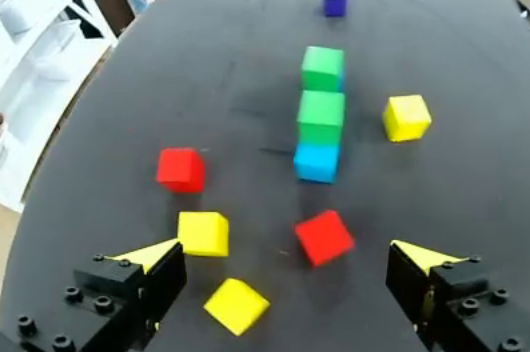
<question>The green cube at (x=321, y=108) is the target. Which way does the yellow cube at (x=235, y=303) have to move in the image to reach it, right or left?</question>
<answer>right</answer>
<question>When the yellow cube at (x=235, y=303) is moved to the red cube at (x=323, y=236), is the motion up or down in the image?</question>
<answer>up</answer>
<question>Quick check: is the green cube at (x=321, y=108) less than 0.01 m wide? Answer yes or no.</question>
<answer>no</answer>
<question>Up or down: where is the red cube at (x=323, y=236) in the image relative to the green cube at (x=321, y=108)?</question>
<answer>down</answer>
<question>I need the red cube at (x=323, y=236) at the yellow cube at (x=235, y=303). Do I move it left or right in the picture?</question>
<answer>left</answer>
